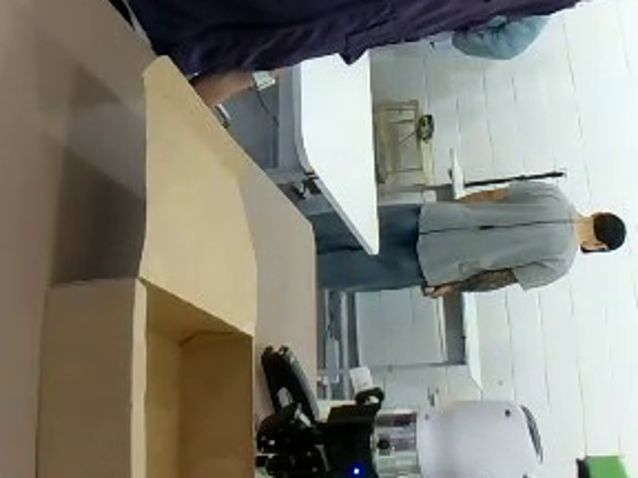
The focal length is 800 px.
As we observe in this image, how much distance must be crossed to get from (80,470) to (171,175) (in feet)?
0.83

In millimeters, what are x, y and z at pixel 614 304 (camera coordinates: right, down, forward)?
(1573, 342, 4067)

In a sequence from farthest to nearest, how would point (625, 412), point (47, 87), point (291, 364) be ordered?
point (625, 412)
point (291, 364)
point (47, 87)

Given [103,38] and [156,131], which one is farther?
[103,38]

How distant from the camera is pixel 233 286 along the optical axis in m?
0.77

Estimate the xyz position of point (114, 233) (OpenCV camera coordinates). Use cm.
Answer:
(-18.9, -0.6, 72.5)

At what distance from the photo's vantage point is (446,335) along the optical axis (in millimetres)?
4040

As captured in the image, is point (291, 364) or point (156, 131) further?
point (291, 364)

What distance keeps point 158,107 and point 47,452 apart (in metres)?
0.29

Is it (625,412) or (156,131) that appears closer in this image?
(156,131)

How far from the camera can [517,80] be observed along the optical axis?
182.22 inches

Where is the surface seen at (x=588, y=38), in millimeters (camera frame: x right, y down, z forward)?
(1606, -1214, 4537)

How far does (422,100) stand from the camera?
15.762 feet

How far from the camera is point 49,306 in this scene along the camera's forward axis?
0.61 m

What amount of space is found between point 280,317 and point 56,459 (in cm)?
58.8

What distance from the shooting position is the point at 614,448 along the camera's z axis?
3870mm

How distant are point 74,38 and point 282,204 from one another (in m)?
0.54

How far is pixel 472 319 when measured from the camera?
167.47 inches

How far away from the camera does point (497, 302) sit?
14.026 ft

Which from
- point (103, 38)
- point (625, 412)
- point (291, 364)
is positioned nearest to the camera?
point (103, 38)

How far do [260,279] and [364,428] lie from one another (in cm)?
27.5

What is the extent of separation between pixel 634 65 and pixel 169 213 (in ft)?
14.23

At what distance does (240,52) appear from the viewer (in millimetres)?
886
